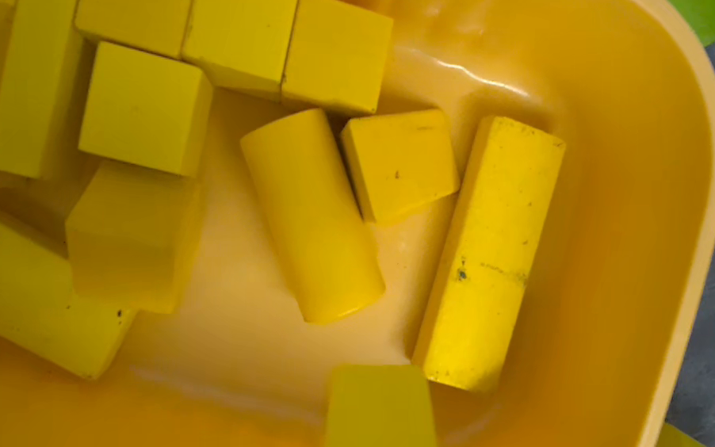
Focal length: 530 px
Operator: How much distance separates the camera from the spot at (40, 165)?
Robot: Around 15.5 cm.
Operator: How far away does the spot at (526, 353) sit from the point where this was shot?
Robot: Around 19.7 cm.
Operator: Depth reading at the spot at (432, 43)?
Robot: Around 19.1 cm.
Operator: What distance is the spot at (460, 129) from the camera at?
Robot: Around 19.9 cm.
Operator: How far back from the lens is the spot at (406, 420)?
Robot: Around 8.0 cm.
Operator: Less than 30 cm between the lens and the spot at (293, 225)? (Y/N)
Robot: Y.
Operator: Checking: how far is the spot at (432, 43) from the spot at (526, 353)?
Robot: Around 11.1 cm.
